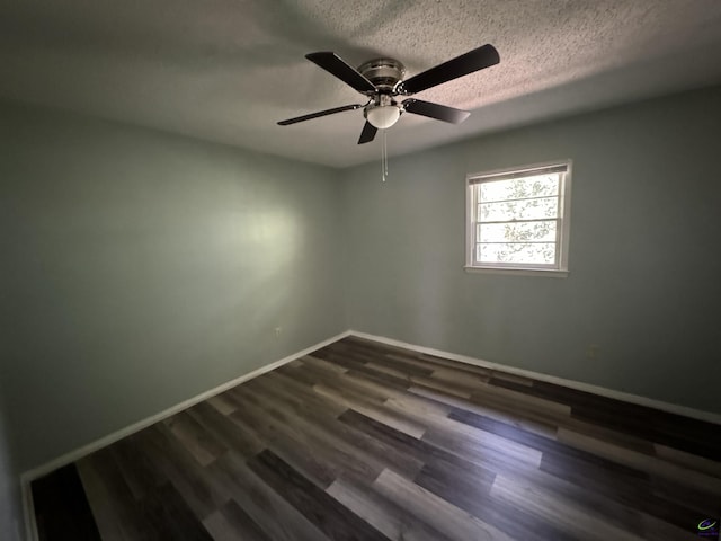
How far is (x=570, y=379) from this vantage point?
2.55 metres

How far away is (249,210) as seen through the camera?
2912mm

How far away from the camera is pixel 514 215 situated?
274 cm

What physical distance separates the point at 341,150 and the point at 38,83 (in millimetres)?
2203

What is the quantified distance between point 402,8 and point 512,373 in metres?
3.04

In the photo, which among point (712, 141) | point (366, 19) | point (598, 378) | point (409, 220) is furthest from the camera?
point (409, 220)

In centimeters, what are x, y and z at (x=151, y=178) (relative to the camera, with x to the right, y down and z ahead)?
(-170, -75, 225)

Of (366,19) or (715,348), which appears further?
(715,348)

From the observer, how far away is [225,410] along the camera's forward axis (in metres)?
2.42

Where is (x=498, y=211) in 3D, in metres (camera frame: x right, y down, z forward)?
(1.41, -0.61, 2.83)

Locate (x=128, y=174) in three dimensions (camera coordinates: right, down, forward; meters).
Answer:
(-1.78, -0.74, 2.13)

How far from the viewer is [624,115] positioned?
7.04ft

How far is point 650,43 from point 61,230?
3.61 meters

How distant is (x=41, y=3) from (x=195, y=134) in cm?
142

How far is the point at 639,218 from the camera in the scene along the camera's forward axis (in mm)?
2168

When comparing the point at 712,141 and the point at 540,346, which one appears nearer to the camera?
the point at 712,141

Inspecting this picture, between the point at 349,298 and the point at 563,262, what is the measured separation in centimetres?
264

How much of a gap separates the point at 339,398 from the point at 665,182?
311cm

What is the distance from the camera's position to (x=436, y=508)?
1483 mm

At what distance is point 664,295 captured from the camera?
2143 mm

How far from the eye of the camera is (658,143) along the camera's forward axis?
6.77 feet

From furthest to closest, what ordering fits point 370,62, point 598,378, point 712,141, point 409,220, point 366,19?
1. point 409,220
2. point 598,378
3. point 712,141
4. point 370,62
5. point 366,19
